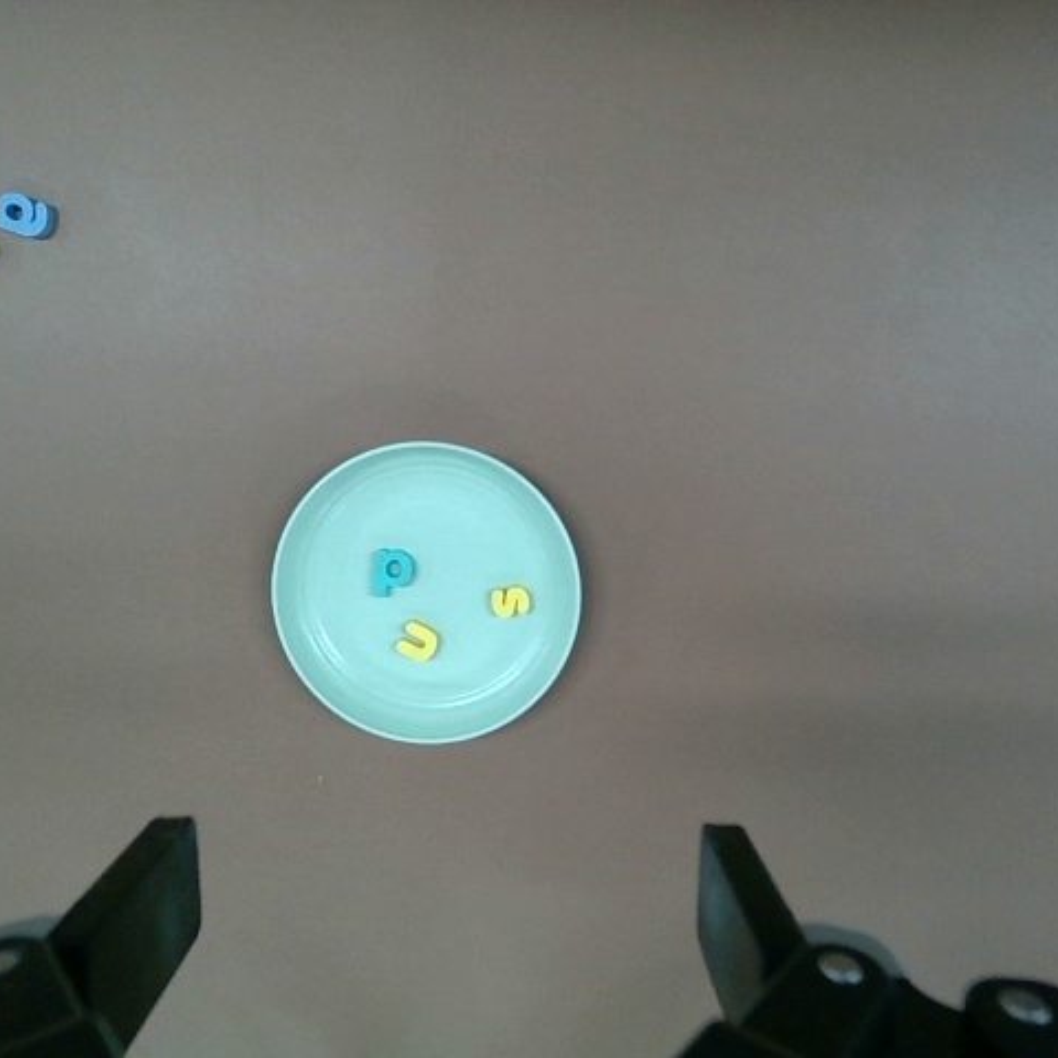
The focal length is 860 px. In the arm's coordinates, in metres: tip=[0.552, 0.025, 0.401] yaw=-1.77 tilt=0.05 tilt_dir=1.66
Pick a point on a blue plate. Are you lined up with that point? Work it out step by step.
Blue plate: at (426, 571)
Spot straight below the gripper: (520, 544)
Gap right in the picture ≈ -0.063 m
Gap up in the picture ≈ -0.018 m
Picture right, in the arm's axes = (cos(yaw), sin(yaw)) = (cos(-1.77), sin(-1.77)) = (-0.198, -0.980)
Picture up, in the arm's axes = (-sin(yaw), cos(yaw)) = (0.980, -0.198)
Move = gap right * picture right + gap up * picture up = -0.063 * (-0.198, -0.980) + (-0.018) * (0.980, -0.198) = (-0.005, 0.065) m
Goal = tip + move = (0.552, 0.025) + (-0.005, 0.065) = (0.547, 0.090) m
Distance to move = sqrt((-0.005)^2 + 0.065^2) = 0.065 m
Lined up (within 0.02 m)? 0.065 >= 0.02, so no
